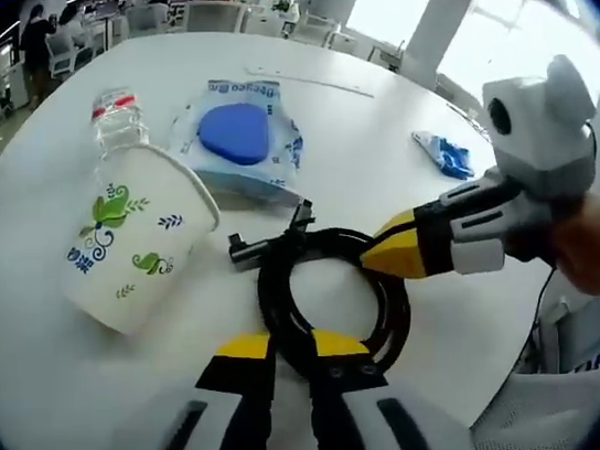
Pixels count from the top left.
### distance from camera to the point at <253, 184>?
15.7 centimetres

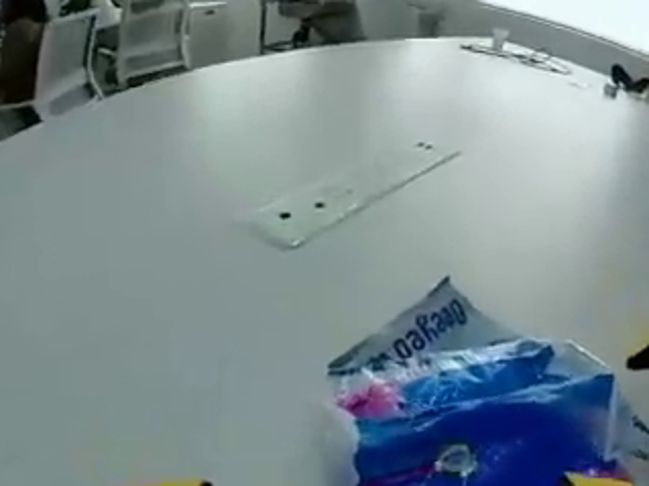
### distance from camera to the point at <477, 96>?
74.5 centimetres

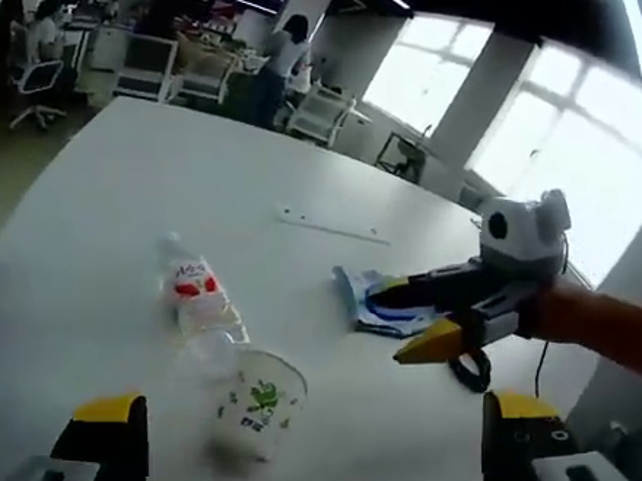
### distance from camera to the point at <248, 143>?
84.4 centimetres

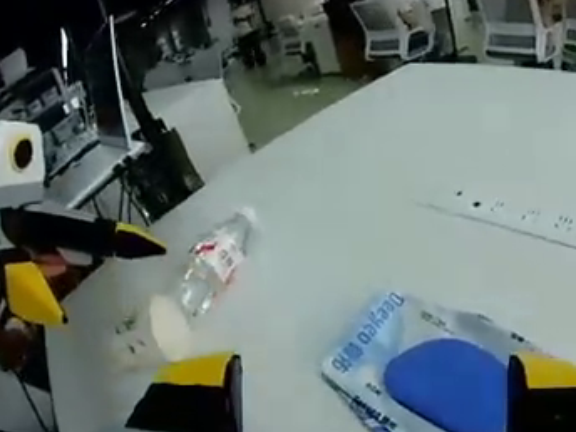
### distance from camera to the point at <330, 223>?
46.7 centimetres

